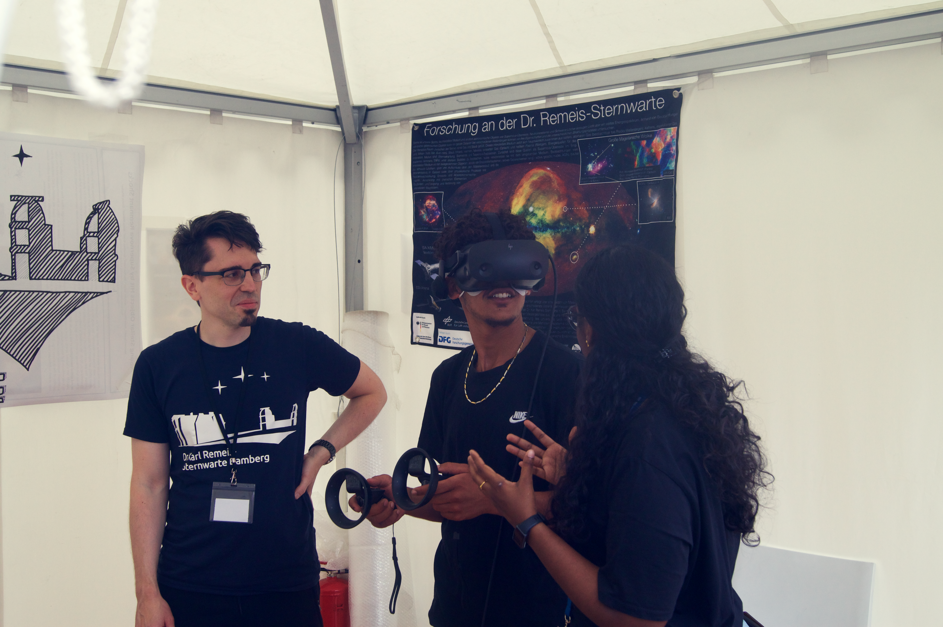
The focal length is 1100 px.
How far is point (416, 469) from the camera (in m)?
1.93
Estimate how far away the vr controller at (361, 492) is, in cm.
197.0
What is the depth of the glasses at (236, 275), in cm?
257.0
